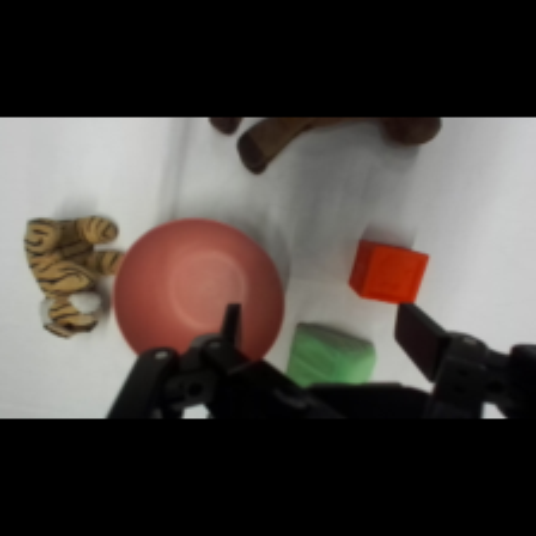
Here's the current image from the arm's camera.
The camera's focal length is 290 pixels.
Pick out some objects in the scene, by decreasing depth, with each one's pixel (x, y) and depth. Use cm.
red bowl: [175, 285]; 34.7 cm
green block: [319, 355]; 32.9 cm
tiger plush toy: [63, 259]; 30.4 cm
orange cube: [386, 273]; 29.7 cm
brown stuffed animal: [262, 144]; 27.4 cm

